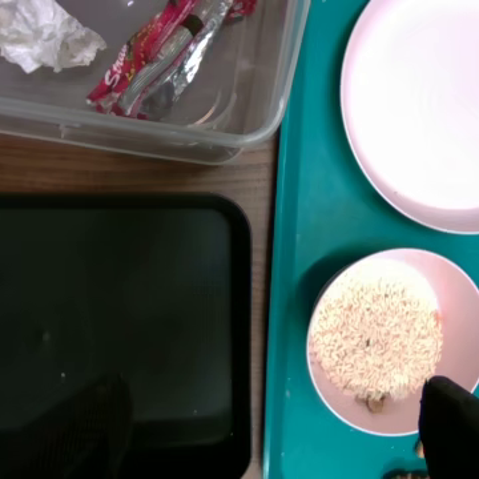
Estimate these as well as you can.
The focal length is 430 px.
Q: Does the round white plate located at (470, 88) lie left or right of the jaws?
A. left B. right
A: B
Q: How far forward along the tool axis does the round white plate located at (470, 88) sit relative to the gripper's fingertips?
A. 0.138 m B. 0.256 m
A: B
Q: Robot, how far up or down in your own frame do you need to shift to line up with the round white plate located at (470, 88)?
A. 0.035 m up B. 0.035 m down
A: A
